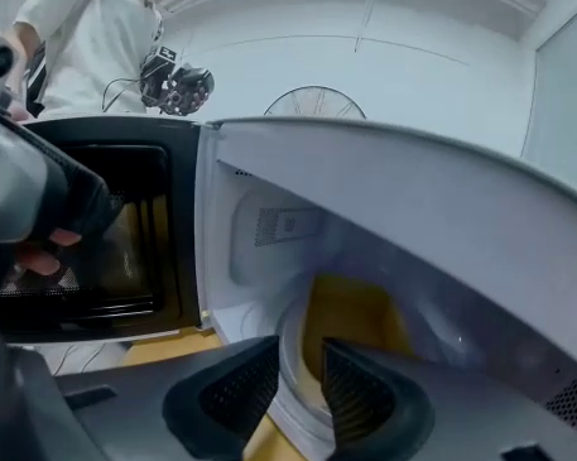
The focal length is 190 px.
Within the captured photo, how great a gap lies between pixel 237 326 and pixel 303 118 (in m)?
0.214

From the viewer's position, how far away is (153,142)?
0.412ft

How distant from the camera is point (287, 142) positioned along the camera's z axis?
0.082 metres

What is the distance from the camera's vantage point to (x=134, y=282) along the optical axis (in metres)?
0.169

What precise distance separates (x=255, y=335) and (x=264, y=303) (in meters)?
0.049

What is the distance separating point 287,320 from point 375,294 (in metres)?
0.120

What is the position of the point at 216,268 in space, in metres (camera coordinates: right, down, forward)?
(-0.076, 0.039, 0.194)

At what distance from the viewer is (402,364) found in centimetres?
5.9

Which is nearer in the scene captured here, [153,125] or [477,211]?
[477,211]

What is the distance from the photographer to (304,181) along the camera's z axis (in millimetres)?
78

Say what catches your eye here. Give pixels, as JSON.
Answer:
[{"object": "container", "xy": [345, 317]}]

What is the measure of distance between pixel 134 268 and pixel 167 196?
8.6cm

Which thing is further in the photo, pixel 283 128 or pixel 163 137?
pixel 163 137

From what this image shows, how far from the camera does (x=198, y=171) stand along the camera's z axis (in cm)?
15.1

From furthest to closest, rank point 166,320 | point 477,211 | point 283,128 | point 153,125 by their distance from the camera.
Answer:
point 166,320 → point 153,125 → point 283,128 → point 477,211

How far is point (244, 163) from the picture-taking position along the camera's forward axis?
0.383 ft

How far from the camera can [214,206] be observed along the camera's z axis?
0.539 feet

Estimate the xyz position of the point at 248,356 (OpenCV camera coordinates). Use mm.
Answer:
(-20, 59, 79)
